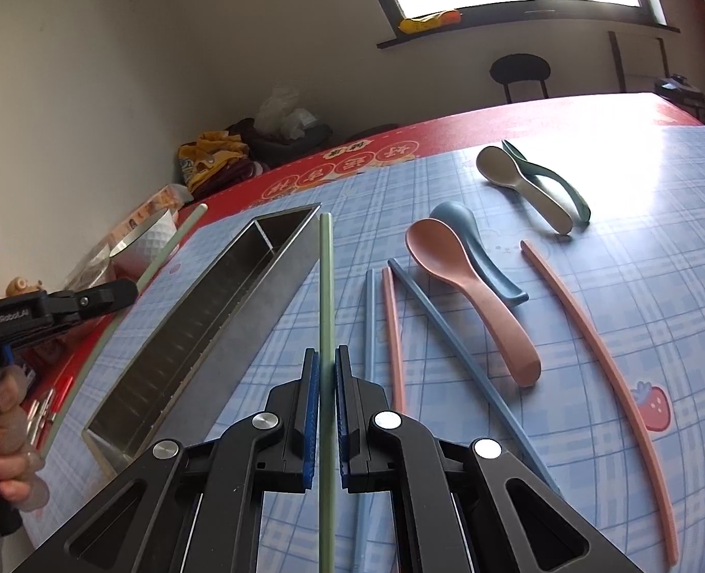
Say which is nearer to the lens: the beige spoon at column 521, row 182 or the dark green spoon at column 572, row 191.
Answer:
dark green spoon
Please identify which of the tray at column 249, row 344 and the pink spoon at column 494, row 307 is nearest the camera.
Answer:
pink spoon
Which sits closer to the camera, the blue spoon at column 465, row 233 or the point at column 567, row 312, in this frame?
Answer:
point at column 567, row 312
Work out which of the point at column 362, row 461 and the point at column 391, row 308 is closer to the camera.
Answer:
point at column 362, row 461
